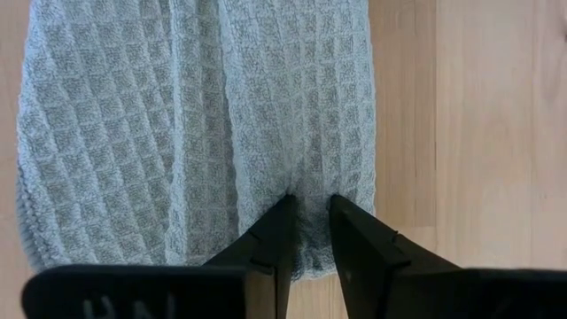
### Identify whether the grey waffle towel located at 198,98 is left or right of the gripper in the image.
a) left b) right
a)

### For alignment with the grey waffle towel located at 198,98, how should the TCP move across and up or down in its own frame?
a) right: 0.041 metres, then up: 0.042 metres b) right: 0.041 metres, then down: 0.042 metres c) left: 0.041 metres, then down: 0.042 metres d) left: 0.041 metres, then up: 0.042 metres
d)

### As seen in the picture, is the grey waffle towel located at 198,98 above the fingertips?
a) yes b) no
a)

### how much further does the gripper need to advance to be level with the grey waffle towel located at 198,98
0.006 metres

